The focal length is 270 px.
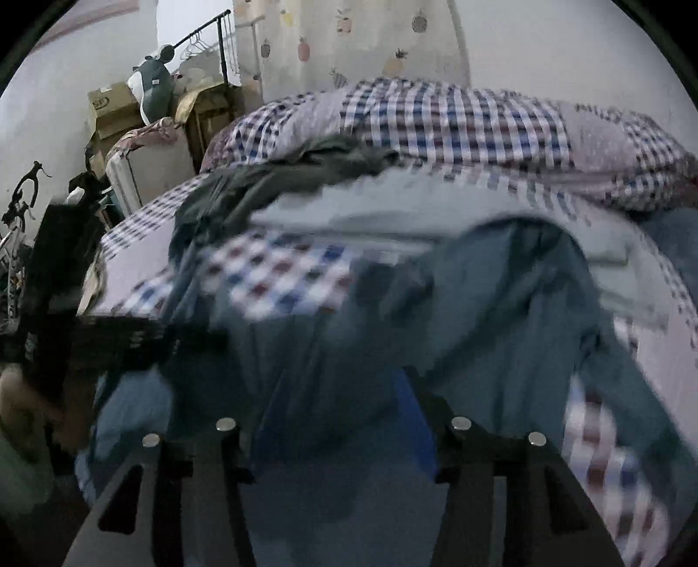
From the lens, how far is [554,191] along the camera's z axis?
48.9cm

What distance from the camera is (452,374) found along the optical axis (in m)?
0.19

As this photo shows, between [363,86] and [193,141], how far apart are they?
3.208 feet

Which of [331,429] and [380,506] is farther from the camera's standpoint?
[331,429]

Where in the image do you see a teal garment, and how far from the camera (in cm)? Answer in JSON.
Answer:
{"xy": [501, 305], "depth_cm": 22.1}

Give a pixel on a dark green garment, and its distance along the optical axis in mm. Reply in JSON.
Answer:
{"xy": [283, 174], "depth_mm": 440}

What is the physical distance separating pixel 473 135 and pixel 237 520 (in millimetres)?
772

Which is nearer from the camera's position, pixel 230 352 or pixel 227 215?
pixel 230 352

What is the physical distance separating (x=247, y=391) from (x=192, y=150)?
147.5 centimetres

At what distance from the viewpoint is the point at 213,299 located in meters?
0.30

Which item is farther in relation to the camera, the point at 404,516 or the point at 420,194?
the point at 420,194

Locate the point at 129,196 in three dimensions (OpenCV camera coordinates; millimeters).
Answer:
(-1037, -505, 905)

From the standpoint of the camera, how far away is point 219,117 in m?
1.07

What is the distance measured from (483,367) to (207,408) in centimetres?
21.6

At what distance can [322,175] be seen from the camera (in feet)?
1.61

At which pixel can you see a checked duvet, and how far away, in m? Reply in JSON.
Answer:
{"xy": [436, 117], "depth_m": 0.550}

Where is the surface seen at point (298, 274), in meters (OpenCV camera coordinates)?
(-0.057, -0.033, 0.324)

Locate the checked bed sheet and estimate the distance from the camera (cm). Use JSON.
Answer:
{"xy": [270, 280], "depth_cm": 32.1}

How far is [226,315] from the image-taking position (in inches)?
10.71

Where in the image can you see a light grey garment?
(392, 210)

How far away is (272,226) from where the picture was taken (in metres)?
0.40

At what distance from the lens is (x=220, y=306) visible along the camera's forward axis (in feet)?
0.94
